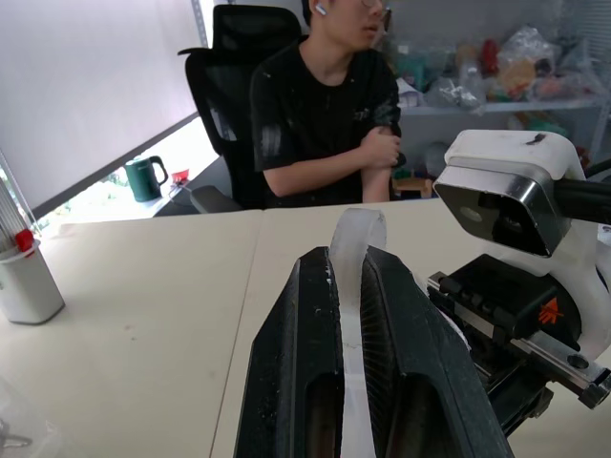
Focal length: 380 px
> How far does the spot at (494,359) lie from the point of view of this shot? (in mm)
Approximately 156 millimeters.
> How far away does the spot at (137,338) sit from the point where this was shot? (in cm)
The spot at (137,338) sits about 42.3 centimeters away.
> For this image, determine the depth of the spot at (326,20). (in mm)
Maybe 834 millimeters.
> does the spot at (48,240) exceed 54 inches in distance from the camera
No.
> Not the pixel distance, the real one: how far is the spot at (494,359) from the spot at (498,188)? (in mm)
About 74 millimeters.
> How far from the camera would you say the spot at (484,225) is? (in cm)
I'd say 15.4 centimeters.
